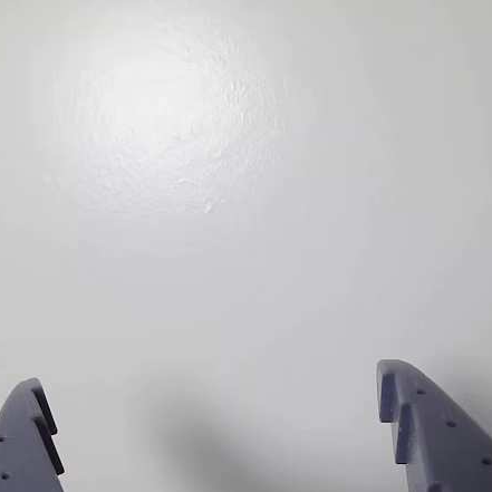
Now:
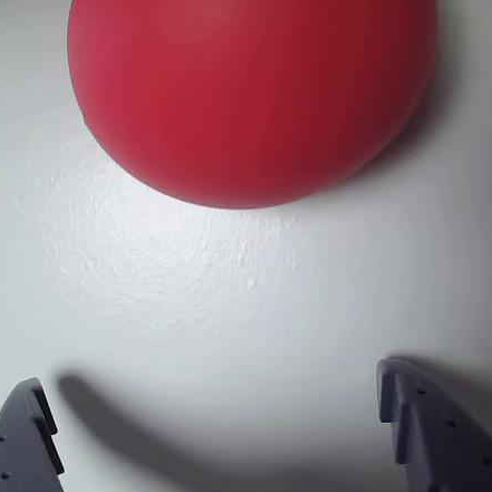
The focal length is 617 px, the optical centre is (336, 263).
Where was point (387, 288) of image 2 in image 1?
out of view
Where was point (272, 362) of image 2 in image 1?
out of view
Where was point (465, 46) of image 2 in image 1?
out of view
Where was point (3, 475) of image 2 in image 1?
on the gripper
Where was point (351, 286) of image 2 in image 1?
out of view
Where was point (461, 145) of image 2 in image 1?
out of view
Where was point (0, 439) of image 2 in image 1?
on the gripper
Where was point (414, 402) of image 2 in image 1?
on the gripper
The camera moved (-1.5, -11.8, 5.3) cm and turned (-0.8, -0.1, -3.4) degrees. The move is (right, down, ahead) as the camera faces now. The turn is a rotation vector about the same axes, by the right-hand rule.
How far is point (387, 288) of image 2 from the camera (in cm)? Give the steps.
In image 1: out of view, so can't triangulate
Depth ≈ 12.5 cm
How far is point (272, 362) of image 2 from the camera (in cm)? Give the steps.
In image 1: out of view, so can't triangulate
Depth ≈ 12.6 cm
